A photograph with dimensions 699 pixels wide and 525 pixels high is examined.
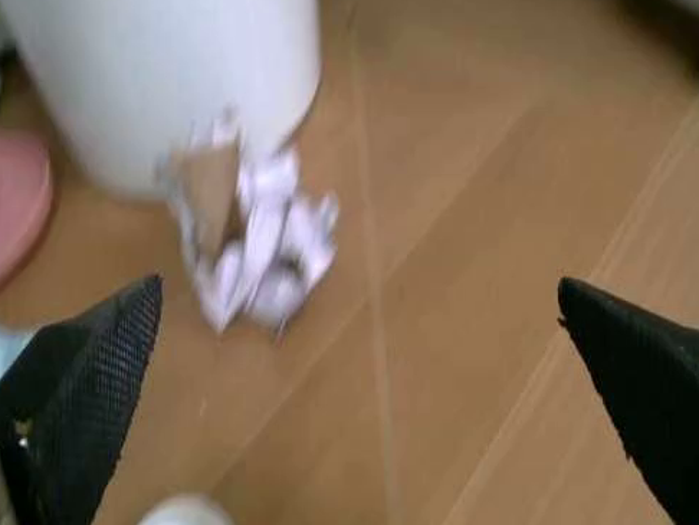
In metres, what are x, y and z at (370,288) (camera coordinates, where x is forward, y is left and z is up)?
(0.412, -0.017, -0.017)

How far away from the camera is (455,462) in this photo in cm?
33.3

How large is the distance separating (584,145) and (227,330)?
1.224 ft

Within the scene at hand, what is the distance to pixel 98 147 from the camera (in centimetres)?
45.7

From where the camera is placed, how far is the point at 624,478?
32.3cm

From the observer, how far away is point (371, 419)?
352 mm

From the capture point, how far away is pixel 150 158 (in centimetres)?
45.6

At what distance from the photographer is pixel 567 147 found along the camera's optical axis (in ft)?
1.59

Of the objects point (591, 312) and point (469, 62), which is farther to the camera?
point (469, 62)

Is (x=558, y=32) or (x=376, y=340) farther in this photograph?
(x=558, y=32)

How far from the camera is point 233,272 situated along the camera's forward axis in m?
0.39

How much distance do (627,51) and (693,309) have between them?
275 millimetres

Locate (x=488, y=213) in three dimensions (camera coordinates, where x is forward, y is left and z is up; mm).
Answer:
(447, -128, 34)

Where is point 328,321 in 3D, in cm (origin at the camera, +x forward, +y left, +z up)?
(39.8, 1.9, -3.8)

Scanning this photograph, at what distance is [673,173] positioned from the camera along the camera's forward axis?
0.46 m

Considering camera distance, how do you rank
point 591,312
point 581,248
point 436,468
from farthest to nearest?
point 581,248, point 436,468, point 591,312

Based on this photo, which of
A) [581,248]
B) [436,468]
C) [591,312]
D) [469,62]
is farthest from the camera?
[469,62]

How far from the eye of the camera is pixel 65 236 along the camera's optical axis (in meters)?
0.47

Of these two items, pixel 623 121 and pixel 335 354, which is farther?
pixel 623 121

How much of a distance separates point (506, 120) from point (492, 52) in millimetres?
97

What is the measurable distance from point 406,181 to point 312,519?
262 mm

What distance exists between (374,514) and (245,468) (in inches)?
3.86

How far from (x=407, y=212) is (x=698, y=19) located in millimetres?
408
